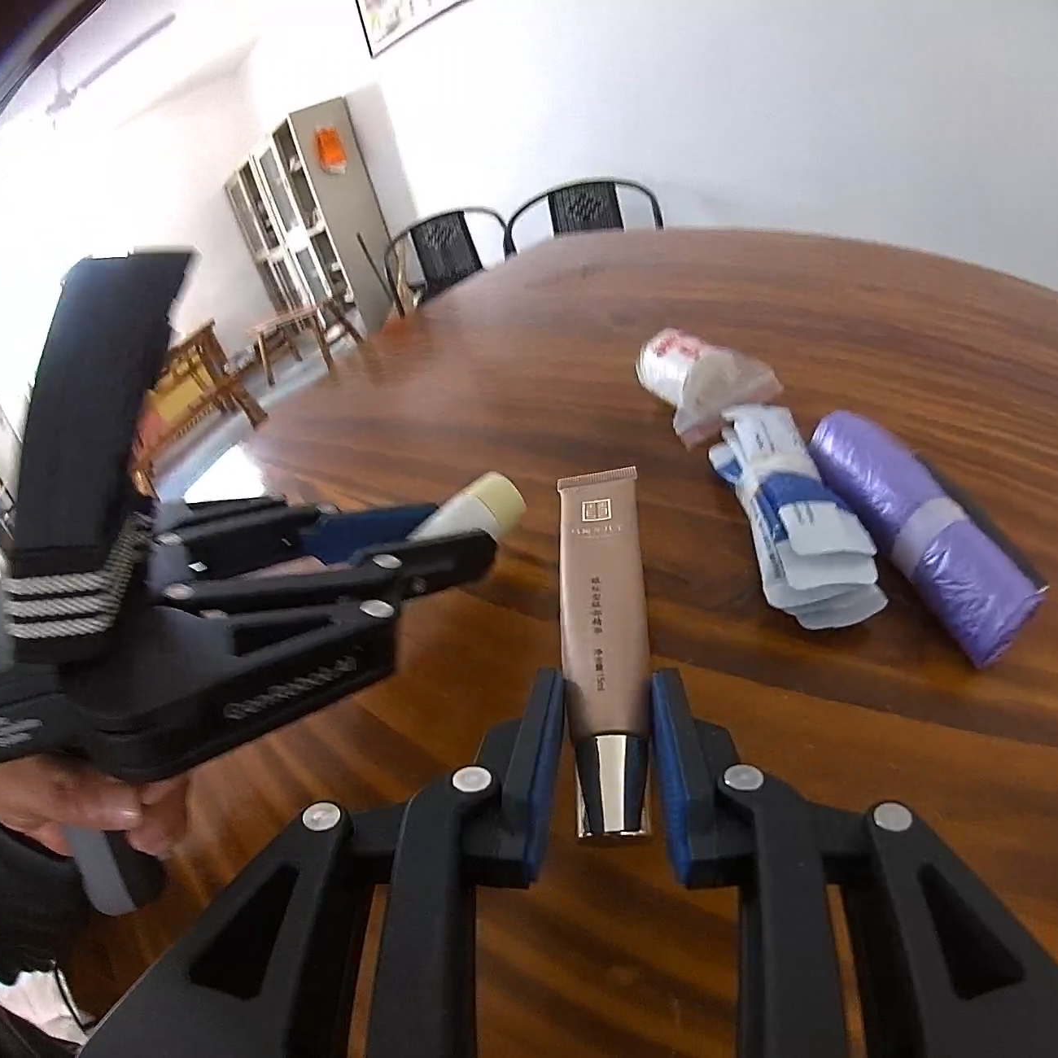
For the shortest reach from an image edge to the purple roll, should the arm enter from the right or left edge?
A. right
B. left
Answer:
A.
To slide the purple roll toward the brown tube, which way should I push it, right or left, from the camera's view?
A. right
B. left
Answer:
B.
